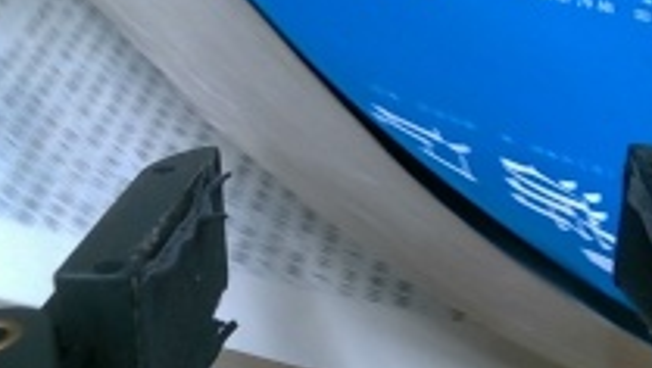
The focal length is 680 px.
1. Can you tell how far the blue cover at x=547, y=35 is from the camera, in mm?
188 millimeters
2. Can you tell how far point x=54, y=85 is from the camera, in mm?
185 millimeters
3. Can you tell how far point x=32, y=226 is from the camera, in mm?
164 millimeters
